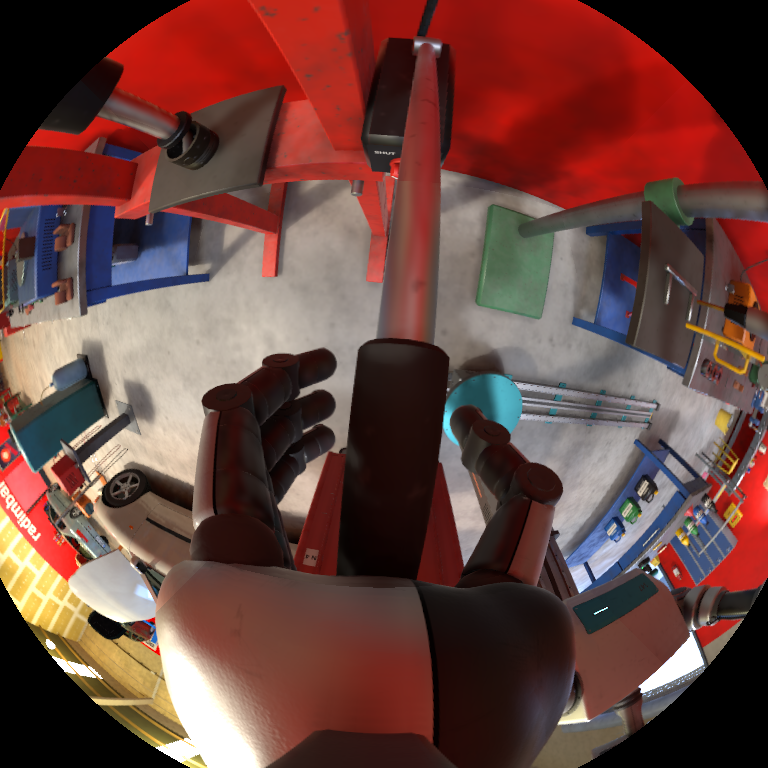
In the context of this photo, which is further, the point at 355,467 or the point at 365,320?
the point at 365,320

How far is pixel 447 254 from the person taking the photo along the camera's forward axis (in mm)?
1155

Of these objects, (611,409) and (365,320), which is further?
(611,409)

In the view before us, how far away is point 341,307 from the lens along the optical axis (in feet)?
4.199

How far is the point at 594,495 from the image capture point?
1853 millimetres

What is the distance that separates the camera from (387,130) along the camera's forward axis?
7.20 inches

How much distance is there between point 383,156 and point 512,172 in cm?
108.8

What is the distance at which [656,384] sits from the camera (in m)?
1.364

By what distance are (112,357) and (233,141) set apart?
99.10 inches

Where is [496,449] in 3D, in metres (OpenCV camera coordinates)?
(0.047, 0.027, 0.099)

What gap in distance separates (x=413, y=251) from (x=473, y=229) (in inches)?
52.64

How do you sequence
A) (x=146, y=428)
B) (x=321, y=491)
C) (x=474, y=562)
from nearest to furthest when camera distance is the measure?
(x=474, y=562)
(x=321, y=491)
(x=146, y=428)

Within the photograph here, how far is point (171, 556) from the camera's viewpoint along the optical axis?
1277 millimetres

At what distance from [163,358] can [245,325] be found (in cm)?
83.8

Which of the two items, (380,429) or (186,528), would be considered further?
(186,528)

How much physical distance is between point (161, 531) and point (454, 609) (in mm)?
2766

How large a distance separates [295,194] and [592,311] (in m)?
1.844

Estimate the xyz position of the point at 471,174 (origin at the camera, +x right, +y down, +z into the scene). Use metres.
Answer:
(0.441, -1.055, 0.953)

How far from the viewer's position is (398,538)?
0.061 m

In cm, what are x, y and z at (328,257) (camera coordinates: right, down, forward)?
(-27.9, -63.6, 117.8)

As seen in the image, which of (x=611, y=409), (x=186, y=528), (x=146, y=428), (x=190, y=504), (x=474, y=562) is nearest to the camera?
(x=474, y=562)

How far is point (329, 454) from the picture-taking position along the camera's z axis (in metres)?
1.449

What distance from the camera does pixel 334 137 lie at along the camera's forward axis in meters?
0.238
